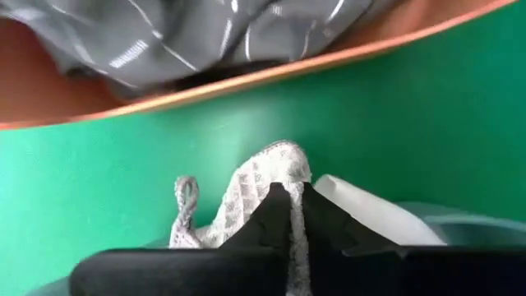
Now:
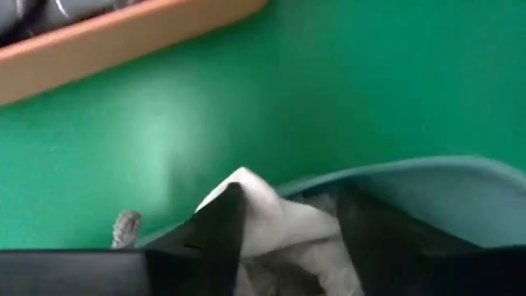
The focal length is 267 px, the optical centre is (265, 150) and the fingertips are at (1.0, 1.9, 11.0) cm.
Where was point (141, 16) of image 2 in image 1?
[315, 66]
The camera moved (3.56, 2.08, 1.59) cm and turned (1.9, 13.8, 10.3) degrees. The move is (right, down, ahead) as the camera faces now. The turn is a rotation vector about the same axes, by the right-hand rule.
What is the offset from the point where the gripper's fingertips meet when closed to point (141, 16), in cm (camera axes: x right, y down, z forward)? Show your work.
Same point in image 1: (315, 66)
Lens distortion: small
With the camera's turn undone = (315, 66) rotated by (-1.9, -13.8, -10.3) degrees = (236, 75)
Parallax in x = 236 - 141 = 95 px
Pixels from centre = 236 - 265 = -29 px
Depth = (focal length × move right - pixels from centre × move ahead) / parallax = (267 × 3.56 - (-29) × 1.59) / 95 = (950.52 - (-46.11)) / 95 = 996.63 / 95 = 10.5 cm
Right of the camera = (x - centre x) × depth / focal length = (141 - 265) × 10.5 / 267 = -4.9 cm
Down from the camera = (y - centre y) × depth / focal length = (16 - 150) × 10.5 / 267 = -5.3 cm
From the fingertips = (right, down, depth) - fingertips = (-4.9, -5.3, 10.5) - (1.0, 1.9, 11.0) = (-5.9, -7.2, -0.5) cm
Would the fingertips close on that exact spot? no
